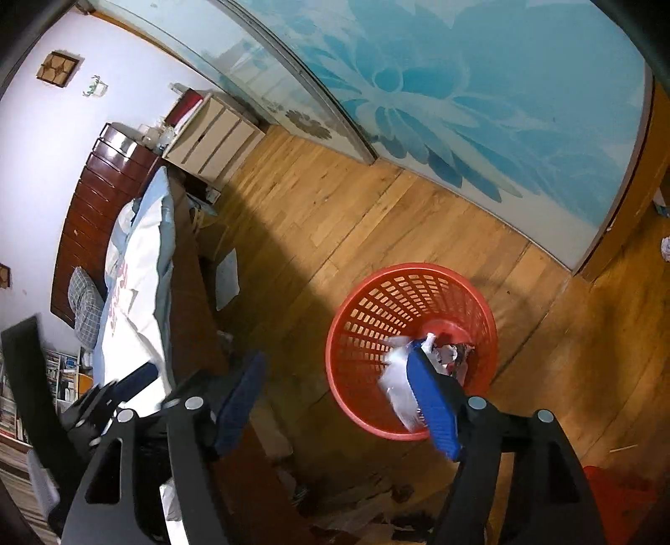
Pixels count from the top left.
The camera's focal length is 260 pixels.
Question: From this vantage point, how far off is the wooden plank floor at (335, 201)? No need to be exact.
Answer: 981 mm

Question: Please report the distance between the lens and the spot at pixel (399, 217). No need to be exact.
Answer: 792 mm

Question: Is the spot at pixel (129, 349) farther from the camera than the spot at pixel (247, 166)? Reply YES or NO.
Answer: NO

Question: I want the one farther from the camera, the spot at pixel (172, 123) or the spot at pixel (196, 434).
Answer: The spot at pixel (172, 123)

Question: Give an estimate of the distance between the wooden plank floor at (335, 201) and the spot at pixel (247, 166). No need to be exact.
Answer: 1018 mm

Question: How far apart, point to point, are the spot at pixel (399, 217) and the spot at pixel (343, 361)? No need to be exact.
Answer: 519 mm

